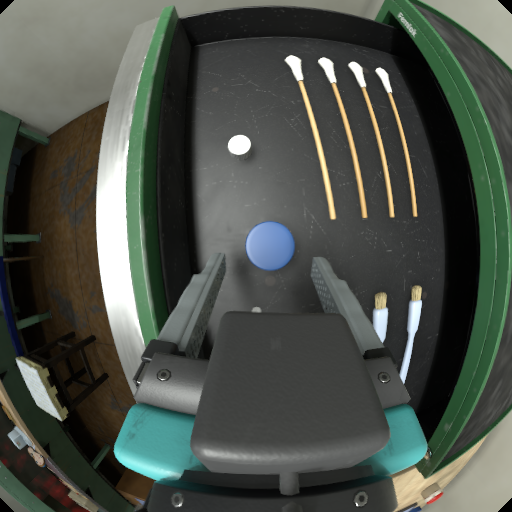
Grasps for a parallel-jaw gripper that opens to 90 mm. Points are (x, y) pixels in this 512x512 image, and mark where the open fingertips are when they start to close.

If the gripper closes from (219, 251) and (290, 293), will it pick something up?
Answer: No

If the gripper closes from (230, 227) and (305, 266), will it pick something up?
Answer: Yes

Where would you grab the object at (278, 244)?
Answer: [[259, 278], [278, 212]]

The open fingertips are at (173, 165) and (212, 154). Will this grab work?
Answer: No

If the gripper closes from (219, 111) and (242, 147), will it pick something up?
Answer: No

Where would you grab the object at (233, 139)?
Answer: [[219, 155], [261, 145]]

